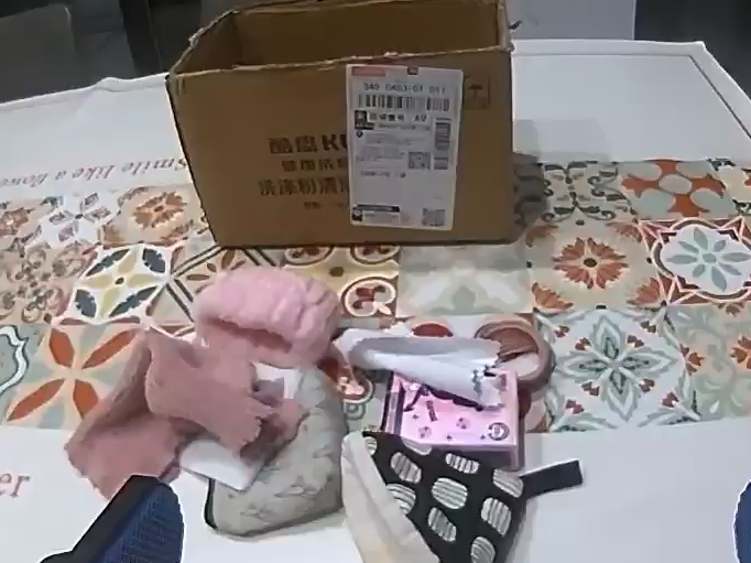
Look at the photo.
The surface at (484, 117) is 4.1 in above the table.
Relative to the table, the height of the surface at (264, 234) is 0.6 in.
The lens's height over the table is 12.1 in.
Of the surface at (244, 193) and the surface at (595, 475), the surface at (595, 475) is lower.
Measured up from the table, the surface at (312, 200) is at 1.8 in.
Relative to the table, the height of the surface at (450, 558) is 1.6 in.
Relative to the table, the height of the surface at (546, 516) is 0.0 in.
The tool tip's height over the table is 7.7 in.
